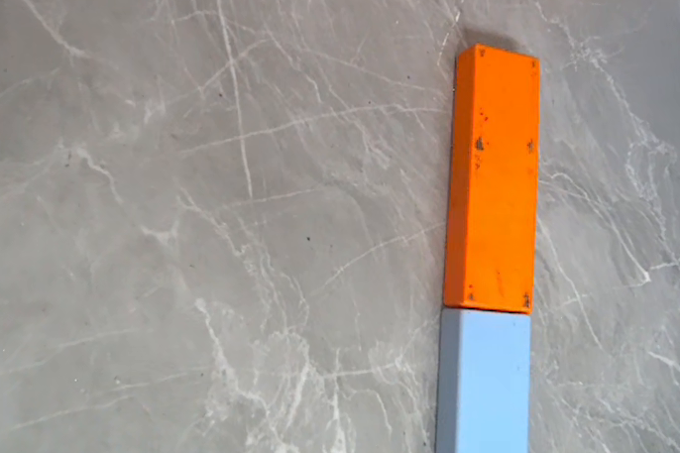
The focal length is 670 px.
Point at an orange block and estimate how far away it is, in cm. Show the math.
Position in the image: (494, 125)
Opposite edges: (487, 310), (501, 49)
Size in the image = sqrt((501 - 487)^2 + (310 - 49)^2) = 261 px
Real size ≈ 8.8 cm
Distance from the camera = focal length * real size / size in the image = 670 * 8.8 / 261 = 22.6 cm
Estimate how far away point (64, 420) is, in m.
0.193
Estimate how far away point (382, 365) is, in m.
0.229
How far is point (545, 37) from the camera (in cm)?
26.9
